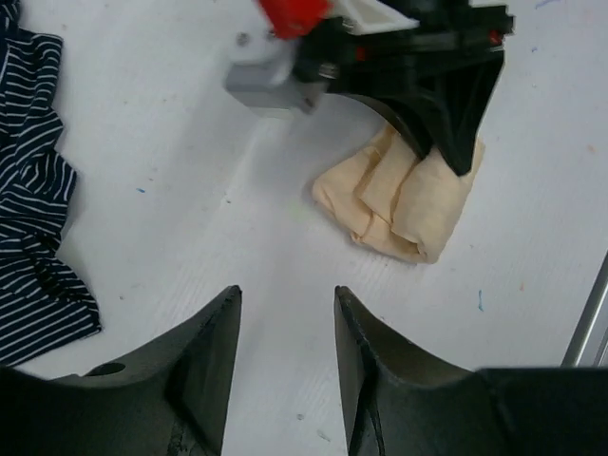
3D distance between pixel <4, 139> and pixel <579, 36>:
45.7 cm
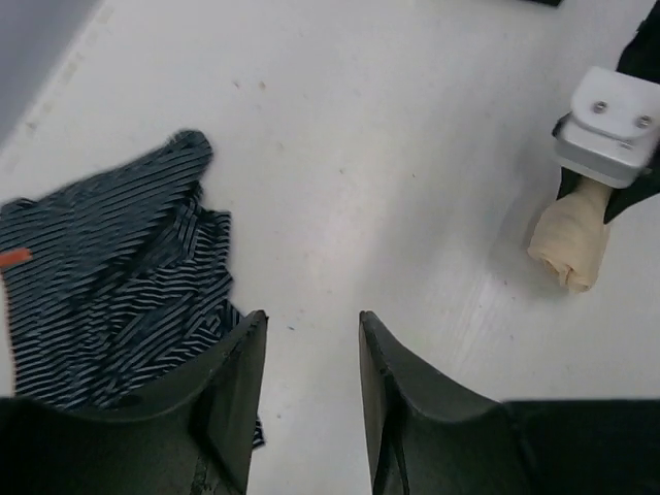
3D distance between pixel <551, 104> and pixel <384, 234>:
22.3 cm
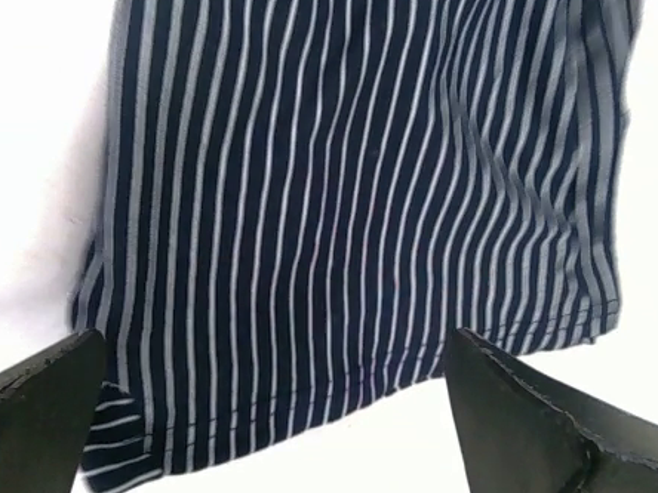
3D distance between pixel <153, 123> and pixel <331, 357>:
9.9 cm
